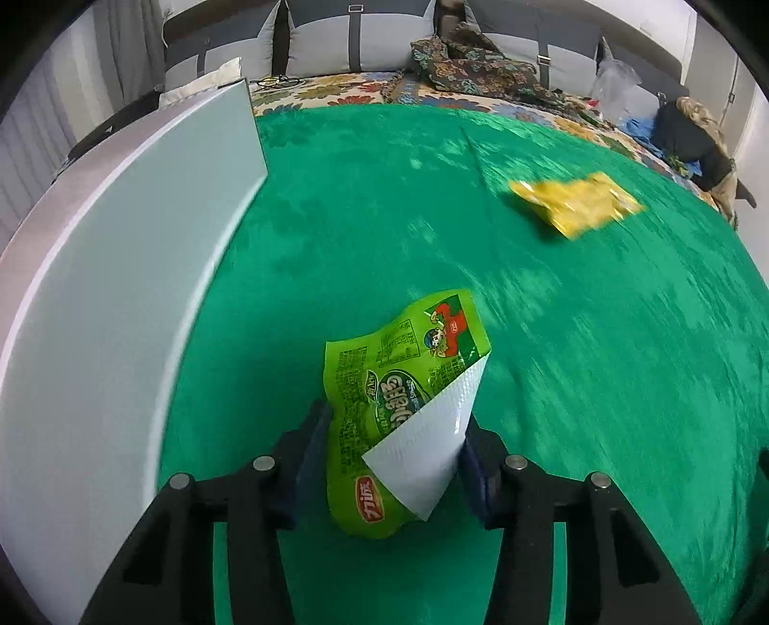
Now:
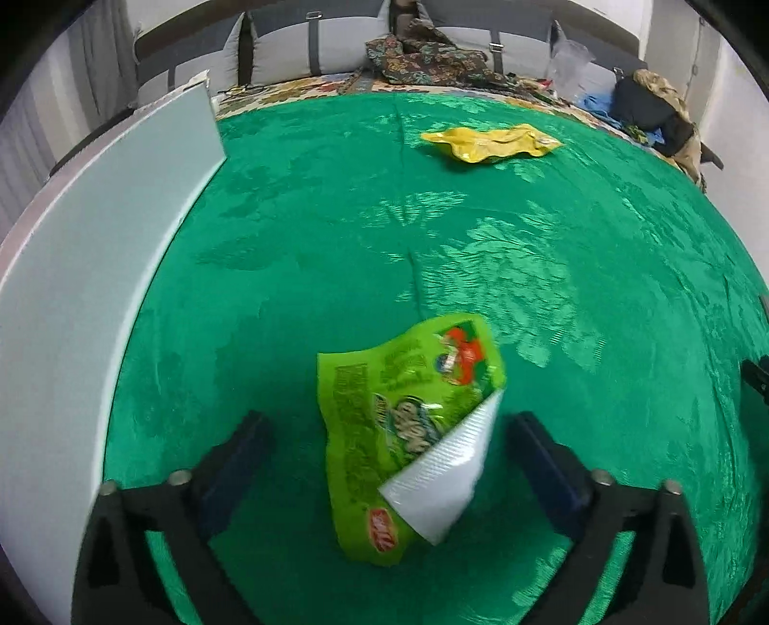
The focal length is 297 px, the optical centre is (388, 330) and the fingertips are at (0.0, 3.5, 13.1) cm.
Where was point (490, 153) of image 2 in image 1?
[583, 222]
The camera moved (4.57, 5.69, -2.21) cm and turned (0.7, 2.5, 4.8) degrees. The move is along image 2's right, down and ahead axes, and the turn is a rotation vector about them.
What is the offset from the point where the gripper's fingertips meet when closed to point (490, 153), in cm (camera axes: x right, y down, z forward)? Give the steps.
In image 1: (583, 222)
Lens distortion: too large to triangulate
Depth by eye ≈ 20.5 cm
Right of the camera ≈ 8.5 cm
Down from the camera ≈ -14.7 cm
Offset = (right, down, depth) - fingertips = (8.5, -14.7, 20.5) - (0.0, 3.5, 13.1) = (8.5, -18.2, 7.4) cm
Is that point where the fingertips would close? no
